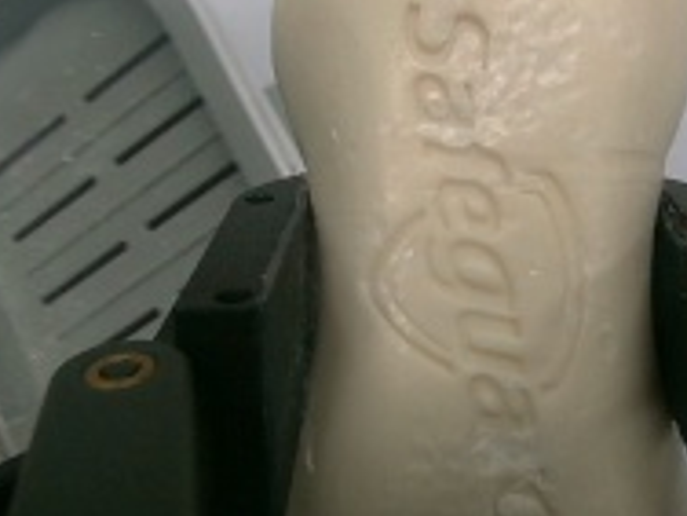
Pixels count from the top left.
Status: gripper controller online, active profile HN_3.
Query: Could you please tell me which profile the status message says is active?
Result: The active profile is HN_3.
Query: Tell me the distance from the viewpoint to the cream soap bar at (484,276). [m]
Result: about 0.090m
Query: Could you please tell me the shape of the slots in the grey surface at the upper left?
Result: The slots are long, narrow and straight.
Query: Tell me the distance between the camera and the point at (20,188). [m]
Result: about 0.184m
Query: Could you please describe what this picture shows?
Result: A cream bar of Safeguard soap is seen close up between the dark jaws of a gripper, with a grey slotted surface in the background.
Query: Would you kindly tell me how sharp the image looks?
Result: The image is somewhat soft and slightly blurry.
